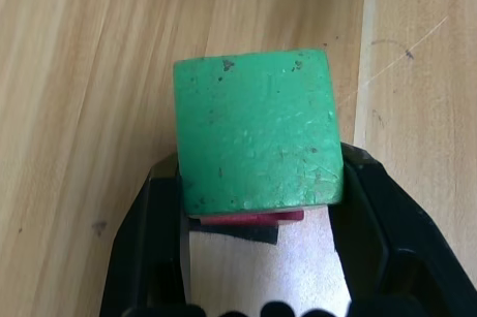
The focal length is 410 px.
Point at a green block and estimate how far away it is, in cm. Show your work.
Pixel: (259, 145)
Edge pixels: (177, 138), (337, 126)
Span in pixels = sqrt((337 - 177)^2 + (138 - 126)^2) = 160 px
Physical span: about 4.2 cm
Depth = focal length * physical span / span in pixels = 410 * 4.2 / 160 = 10.8 cm
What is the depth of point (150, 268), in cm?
8.3
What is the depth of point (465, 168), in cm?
20.2
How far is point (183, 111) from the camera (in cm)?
11.0
